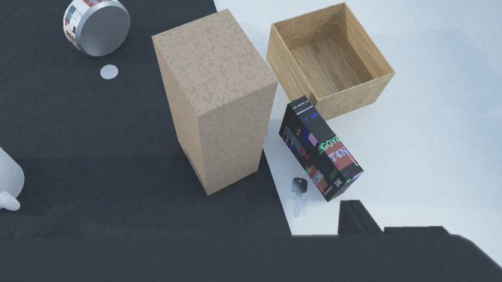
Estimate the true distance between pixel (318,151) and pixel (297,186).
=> Approximately 68 mm.
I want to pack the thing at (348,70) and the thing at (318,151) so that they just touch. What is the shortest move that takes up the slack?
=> Approximately 13 mm.
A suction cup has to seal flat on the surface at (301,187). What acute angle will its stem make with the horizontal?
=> Approximately 90 deg.
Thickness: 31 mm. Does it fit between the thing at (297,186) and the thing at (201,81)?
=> Yes.
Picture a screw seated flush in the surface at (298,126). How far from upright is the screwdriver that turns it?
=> Approximately 89 deg.
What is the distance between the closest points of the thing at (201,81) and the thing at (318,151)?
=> Approximately 54 mm.
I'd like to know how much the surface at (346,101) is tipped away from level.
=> Approximately 90 deg.
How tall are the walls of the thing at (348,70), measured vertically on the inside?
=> Approximately 69 mm.
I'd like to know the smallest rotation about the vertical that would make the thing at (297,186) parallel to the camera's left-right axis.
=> Approximately 80 deg.
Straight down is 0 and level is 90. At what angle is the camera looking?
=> Approximately 27 deg.
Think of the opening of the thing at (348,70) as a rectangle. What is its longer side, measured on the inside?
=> Approximately 128 mm.
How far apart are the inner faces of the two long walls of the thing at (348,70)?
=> Approximately 111 mm.
